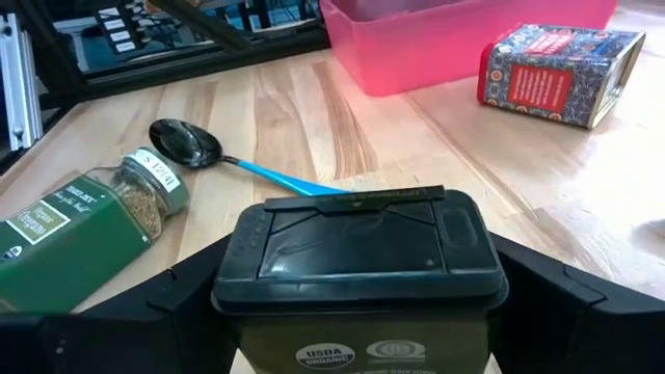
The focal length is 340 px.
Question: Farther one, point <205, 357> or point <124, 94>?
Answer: Point <124, 94>.

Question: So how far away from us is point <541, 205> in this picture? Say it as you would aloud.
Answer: Seven inches.

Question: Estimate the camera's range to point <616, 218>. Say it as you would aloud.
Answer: Six inches.

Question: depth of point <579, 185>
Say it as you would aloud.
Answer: Seven inches.

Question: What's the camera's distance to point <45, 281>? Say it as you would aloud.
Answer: Six inches.

